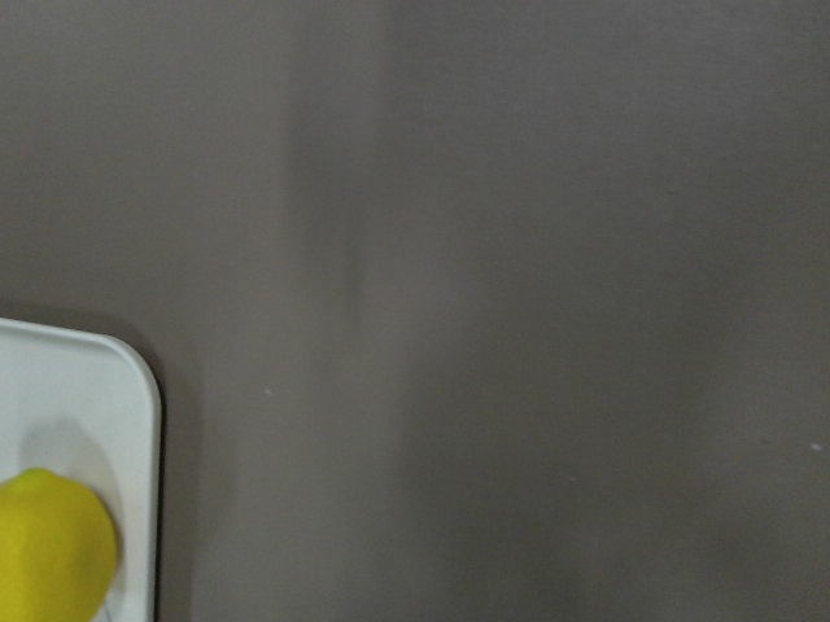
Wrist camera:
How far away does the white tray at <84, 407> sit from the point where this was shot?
0.309 m
